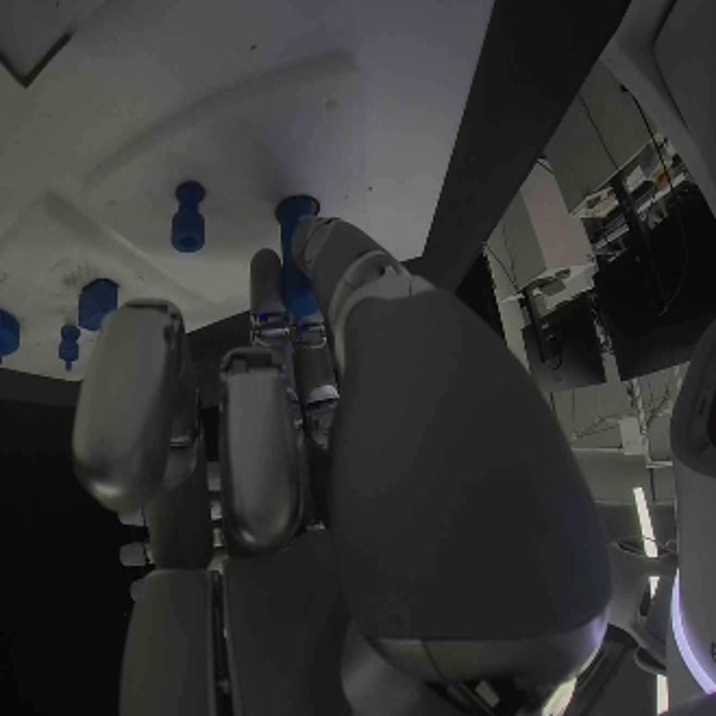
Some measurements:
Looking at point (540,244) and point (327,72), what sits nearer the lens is point (327,72).
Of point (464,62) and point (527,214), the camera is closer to point (464,62).
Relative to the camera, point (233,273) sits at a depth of 17 centimeters.
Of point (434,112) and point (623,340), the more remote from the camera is point (623,340).
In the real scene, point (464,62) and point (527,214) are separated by 141 centimeters, point to point.
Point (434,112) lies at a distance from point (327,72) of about 5 centimeters.
